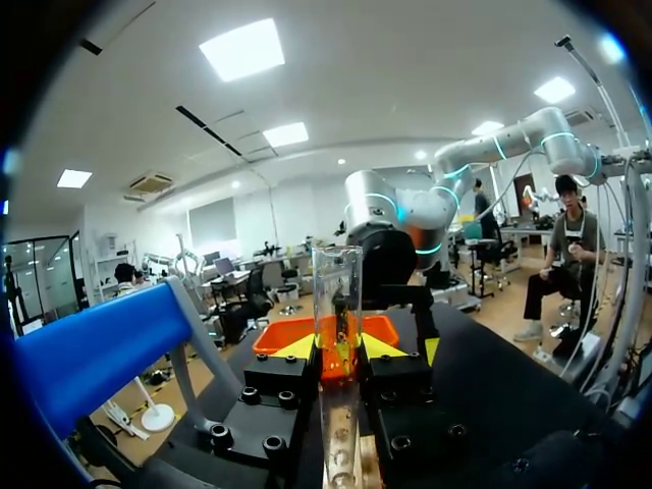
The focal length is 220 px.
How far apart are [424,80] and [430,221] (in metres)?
2.46

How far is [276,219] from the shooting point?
5.12 metres

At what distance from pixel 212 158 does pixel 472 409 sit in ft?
12.63

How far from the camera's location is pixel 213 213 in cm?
512.0

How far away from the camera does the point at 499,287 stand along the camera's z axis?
2277mm

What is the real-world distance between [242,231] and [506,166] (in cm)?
682.0

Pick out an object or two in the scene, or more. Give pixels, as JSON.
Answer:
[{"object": "tube", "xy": [338, 307]}]

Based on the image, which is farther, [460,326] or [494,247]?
[494,247]

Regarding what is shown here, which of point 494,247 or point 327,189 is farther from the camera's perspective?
point 327,189

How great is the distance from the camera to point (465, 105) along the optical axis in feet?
6.93

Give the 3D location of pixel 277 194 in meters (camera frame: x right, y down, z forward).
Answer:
(-1.444, -1.506, 5.058)

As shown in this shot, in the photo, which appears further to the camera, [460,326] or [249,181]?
[249,181]

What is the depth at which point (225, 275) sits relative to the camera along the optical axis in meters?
2.28

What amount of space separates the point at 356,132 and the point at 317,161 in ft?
3.57

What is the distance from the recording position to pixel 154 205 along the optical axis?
11.189ft

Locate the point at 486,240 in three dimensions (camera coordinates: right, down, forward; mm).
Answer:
(1770, -167, 2106)

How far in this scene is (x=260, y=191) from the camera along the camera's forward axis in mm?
5046

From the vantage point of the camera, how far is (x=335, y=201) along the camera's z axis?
199.83 inches
